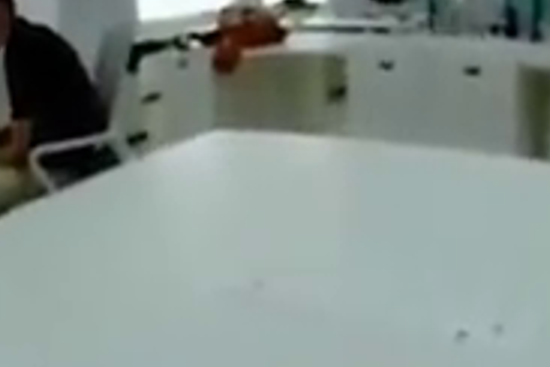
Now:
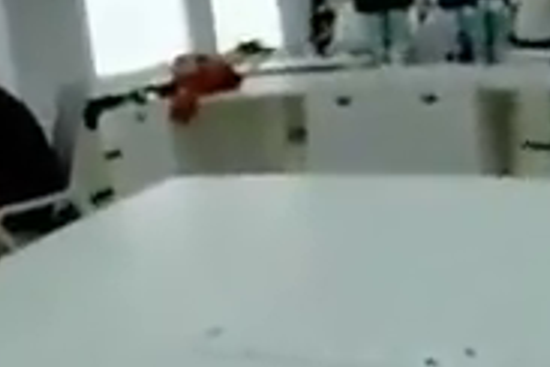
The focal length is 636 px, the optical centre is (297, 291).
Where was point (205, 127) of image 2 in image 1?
[247, 80]
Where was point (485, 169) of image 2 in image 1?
[521, 148]
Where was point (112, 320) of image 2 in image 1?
[155, 267]
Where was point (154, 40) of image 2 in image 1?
out of view
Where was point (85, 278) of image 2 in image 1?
[129, 223]
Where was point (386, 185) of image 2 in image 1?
[426, 156]
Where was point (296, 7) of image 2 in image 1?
out of view
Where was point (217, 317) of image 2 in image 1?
[259, 272]
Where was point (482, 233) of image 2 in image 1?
[517, 213]
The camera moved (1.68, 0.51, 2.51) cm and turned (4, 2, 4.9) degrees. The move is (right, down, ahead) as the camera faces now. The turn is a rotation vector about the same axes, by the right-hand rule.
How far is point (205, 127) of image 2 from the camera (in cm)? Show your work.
Match in image 1: (247, 80)
Lens distortion: too large to triangulate
Estimated depth ≈ 317.0 cm
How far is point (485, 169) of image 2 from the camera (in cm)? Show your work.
Match in image 1: (521, 148)
Lens distortion: too large to triangulate
Estimated depth ≈ 269.1 cm
